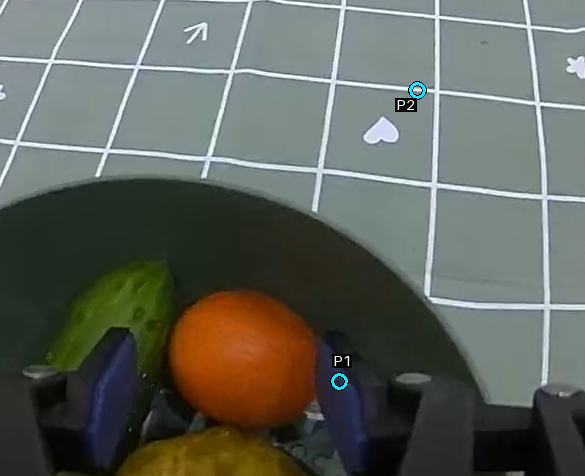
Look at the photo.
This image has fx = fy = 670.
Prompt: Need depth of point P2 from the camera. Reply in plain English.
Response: Its depth is about 29.8 centimetres.

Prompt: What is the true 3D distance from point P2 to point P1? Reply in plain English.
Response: It's about 20.7 centimetres.

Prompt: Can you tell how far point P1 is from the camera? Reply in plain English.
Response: About 11.9 centimetres from the camera.

